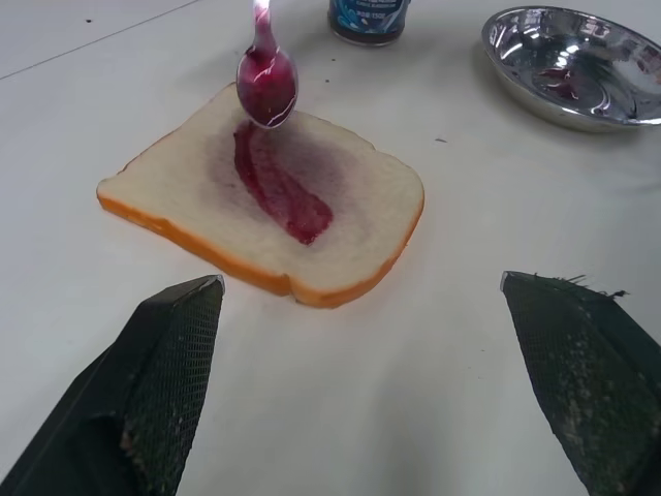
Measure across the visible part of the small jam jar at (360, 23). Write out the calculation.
True span ≈ 5.5 cm
Edges: (328, 23), (404, 23)
Span in pixels = 404 − 328 = 76 px
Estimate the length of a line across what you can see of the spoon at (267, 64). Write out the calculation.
True span ≈ 2.4 cm
Edges: (239, 64), (293, 64)
Span in pixels = 293 − 239 = 54 px
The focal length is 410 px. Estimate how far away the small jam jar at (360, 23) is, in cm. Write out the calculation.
Depth = focal length × true span / span in pixels = 410 × 5.5 / 76 = 29.7 cm
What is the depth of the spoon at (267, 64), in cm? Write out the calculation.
Depth = focal length × true span / span in pixels = 410 × 2.4 / 54 = 18.2 cm
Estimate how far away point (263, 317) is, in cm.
17.1
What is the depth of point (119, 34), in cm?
27.9
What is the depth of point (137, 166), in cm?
19.9
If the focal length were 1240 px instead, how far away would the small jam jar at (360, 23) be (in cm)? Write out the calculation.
Depth = focal length × true span / span in pixels = 1240 × 5.5 / 76 = 89.7 cm
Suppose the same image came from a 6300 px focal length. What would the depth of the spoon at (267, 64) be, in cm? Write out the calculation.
Depth = focal length × true span / span in pixels = 6300 × 2.4 / 54 = 280.0 cm
